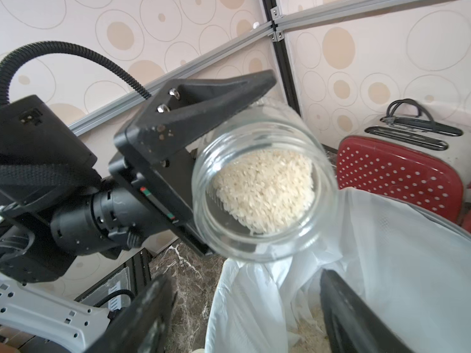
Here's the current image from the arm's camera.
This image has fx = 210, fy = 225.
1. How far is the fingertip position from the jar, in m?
0.062 m
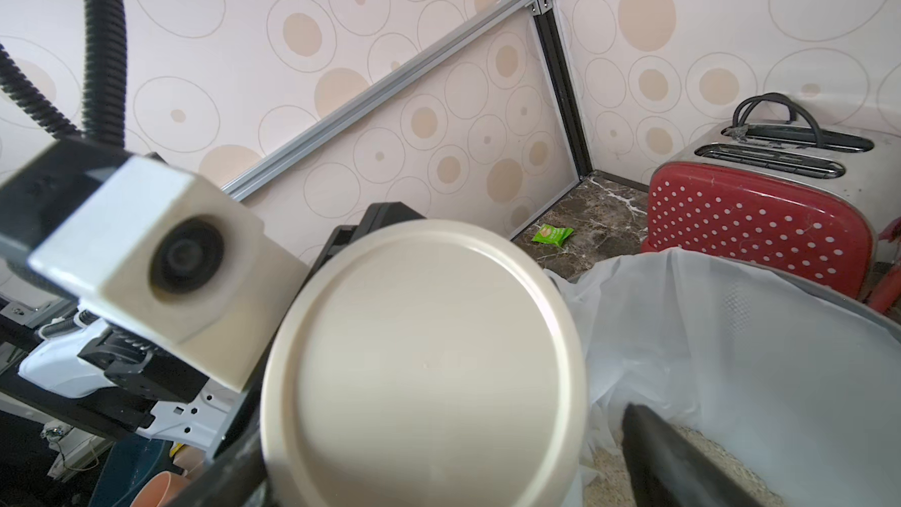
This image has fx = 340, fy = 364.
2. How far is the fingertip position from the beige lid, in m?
0.023 m
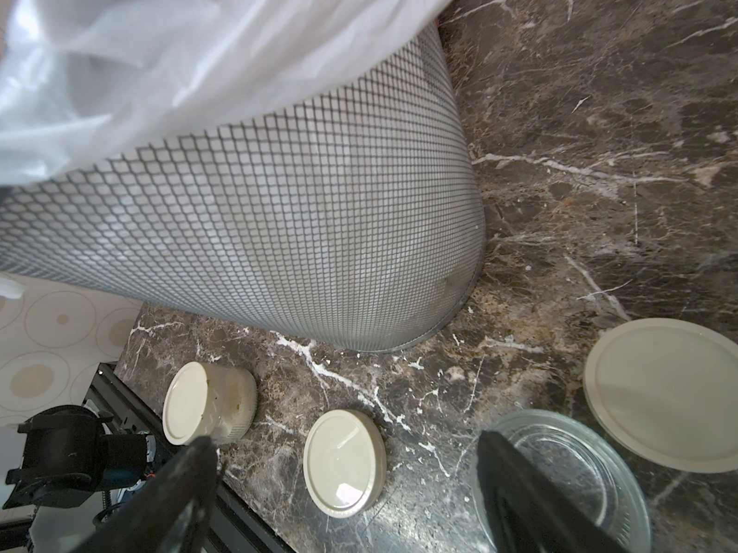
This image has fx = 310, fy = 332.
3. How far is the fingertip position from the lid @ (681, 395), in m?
0.210 m
